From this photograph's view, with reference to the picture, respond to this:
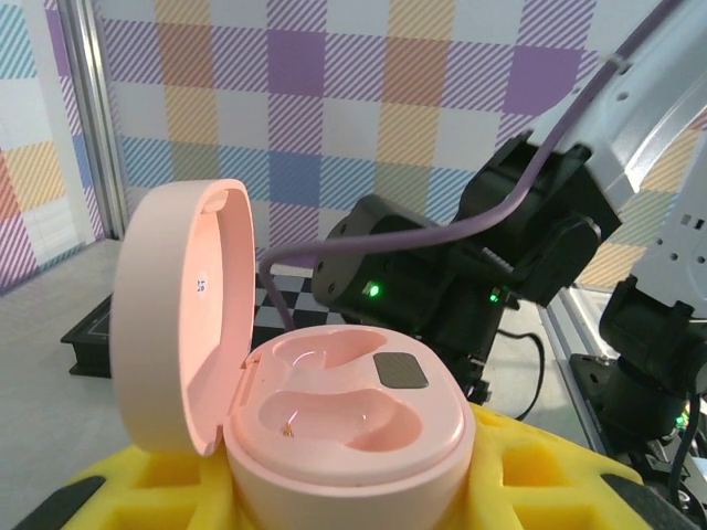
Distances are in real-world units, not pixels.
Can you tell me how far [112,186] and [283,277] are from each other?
41.0 centimetres

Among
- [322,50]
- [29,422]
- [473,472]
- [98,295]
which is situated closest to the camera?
[473,472]

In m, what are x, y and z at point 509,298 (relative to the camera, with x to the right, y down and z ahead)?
(0.104, 0.021, 0.276)

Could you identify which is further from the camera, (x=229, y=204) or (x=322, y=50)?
(x=322, y=50)

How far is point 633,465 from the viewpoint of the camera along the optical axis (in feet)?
1.222

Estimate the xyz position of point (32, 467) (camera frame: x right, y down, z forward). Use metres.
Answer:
(-0.253, 0.162, 0.346)

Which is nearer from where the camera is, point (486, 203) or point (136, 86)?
point (486, 203)

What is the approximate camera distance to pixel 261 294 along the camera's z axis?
0.530 meters

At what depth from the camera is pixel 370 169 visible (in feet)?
2.270

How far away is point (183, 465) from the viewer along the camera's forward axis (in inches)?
2.55

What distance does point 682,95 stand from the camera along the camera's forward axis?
0.232 metres

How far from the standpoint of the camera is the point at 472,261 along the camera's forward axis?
0.797 feet

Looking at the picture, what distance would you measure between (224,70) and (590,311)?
0.655 metres

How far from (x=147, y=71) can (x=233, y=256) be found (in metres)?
0.732

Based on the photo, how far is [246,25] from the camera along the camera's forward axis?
2.086 ft

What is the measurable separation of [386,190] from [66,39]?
1.780ft

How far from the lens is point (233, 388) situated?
0.265ft
